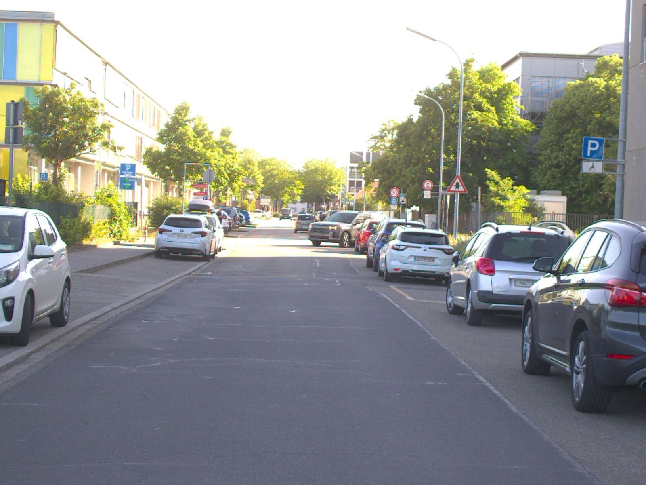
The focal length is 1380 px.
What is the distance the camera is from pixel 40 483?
26.4ft

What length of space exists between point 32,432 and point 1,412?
1.00m

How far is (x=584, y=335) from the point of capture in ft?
38.7

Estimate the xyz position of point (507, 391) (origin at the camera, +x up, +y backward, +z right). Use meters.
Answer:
(-1.37, -12.84, 1.71)

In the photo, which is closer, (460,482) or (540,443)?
(460,482)

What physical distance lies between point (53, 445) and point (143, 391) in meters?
2.69

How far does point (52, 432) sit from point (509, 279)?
431 inches

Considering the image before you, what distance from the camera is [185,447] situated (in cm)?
926

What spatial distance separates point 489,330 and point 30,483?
12.6m

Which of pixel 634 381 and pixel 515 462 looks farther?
pixel 634 381

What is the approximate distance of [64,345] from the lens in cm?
1573

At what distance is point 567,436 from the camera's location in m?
10.3

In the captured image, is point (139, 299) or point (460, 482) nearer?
point (460, 482)

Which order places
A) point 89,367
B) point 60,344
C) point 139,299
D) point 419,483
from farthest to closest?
point 139,299
point 60,344
point 89,367
point 419,483

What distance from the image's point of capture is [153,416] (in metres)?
10.6

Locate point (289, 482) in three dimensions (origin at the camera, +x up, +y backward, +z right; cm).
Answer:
(-141, -816, -20)

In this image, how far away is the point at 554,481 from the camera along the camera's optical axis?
28.0ft

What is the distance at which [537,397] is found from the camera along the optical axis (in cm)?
1255

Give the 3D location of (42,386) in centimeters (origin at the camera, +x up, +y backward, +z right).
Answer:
(-127, -1223, -249)

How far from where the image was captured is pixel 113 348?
15402mm

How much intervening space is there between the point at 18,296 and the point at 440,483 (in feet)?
24.7

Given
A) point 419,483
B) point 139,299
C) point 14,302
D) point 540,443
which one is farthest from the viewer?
point 139,299

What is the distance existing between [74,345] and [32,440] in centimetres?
643
